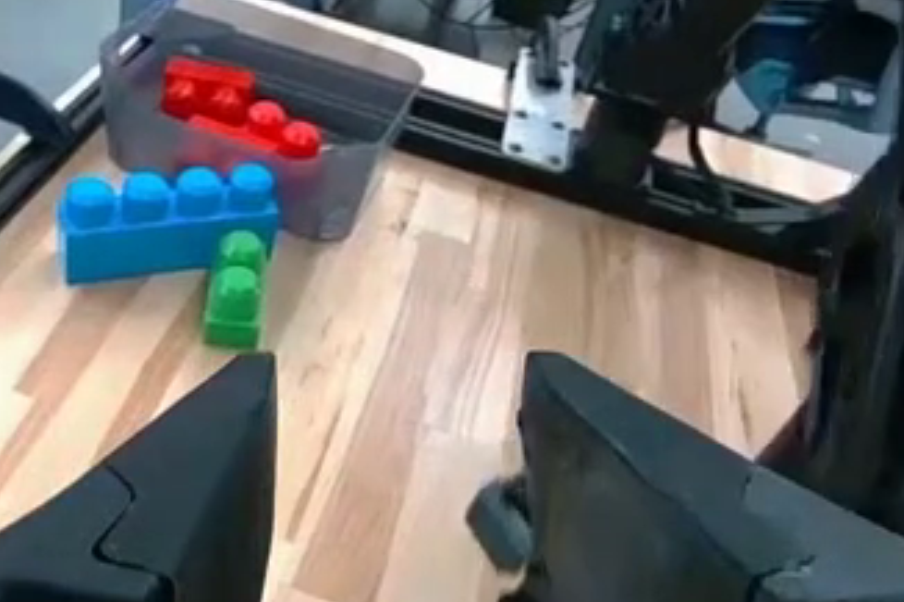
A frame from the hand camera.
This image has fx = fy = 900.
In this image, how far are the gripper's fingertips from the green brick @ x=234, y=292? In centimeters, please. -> It's 38.2 cm.
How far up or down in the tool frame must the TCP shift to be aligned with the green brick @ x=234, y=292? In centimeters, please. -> The up/down move of the end effector in its own frame that lines it up with the green brick @ x=234, y=292 is 13.7 cm down.
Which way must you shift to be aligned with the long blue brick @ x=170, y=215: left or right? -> left
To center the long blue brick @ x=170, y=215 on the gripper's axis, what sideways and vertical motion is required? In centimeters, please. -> The gripper should go 10.3 cm left and 10.9 cm down.
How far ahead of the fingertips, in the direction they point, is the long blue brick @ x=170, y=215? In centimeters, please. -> Around 39.9 cm forward.
